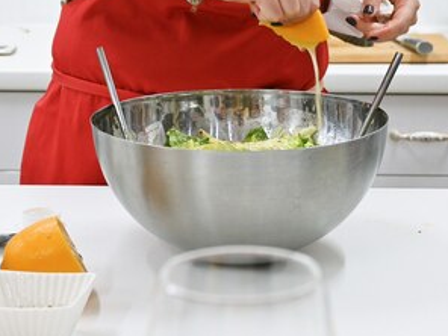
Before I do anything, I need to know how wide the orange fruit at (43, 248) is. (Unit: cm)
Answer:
6.0
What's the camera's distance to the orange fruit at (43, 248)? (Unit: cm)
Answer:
151.3
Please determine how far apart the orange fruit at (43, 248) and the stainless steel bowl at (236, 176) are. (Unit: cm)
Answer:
17.3
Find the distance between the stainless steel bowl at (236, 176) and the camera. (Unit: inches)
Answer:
59.3
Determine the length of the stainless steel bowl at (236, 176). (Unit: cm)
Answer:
23.5
